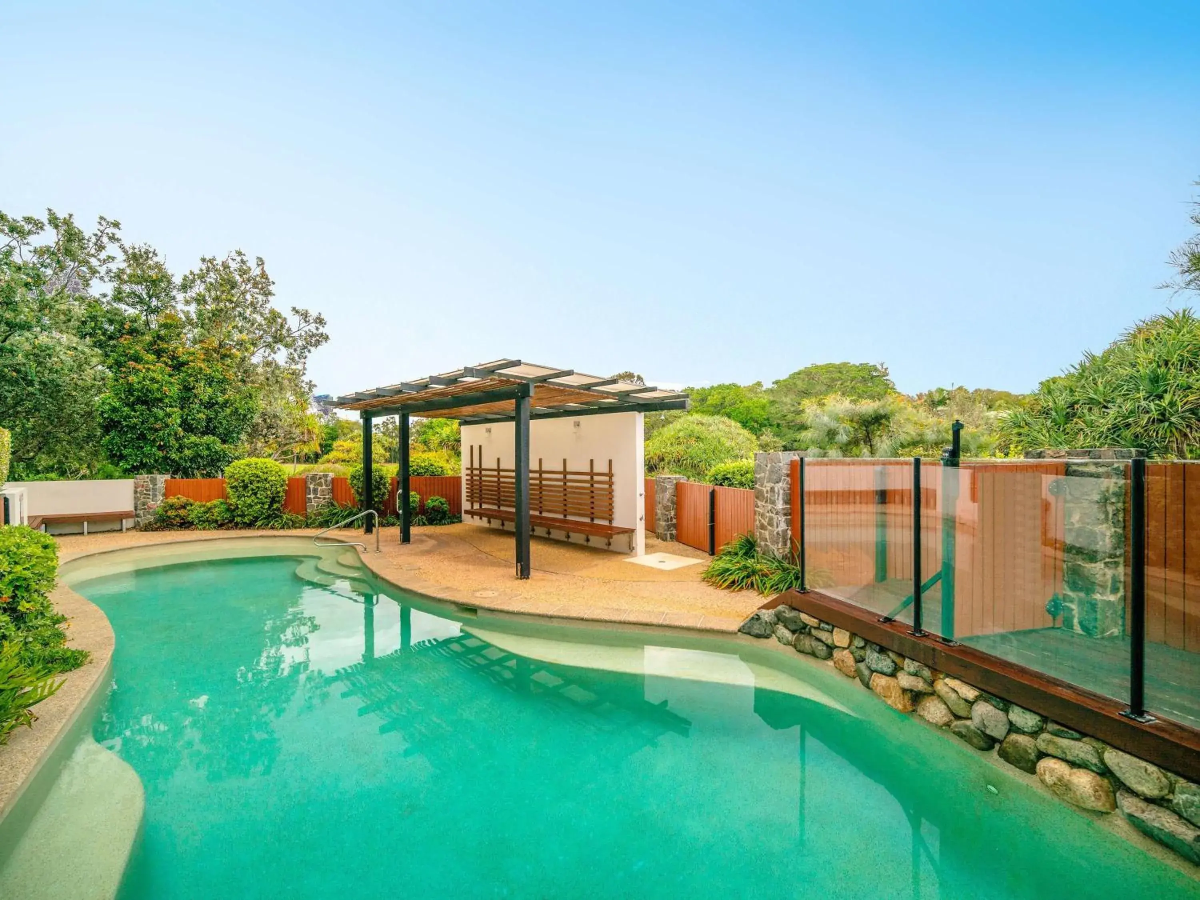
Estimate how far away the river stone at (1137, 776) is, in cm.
288.1
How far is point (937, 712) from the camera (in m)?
4.098
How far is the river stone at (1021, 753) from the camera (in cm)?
347.7
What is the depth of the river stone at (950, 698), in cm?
396.3
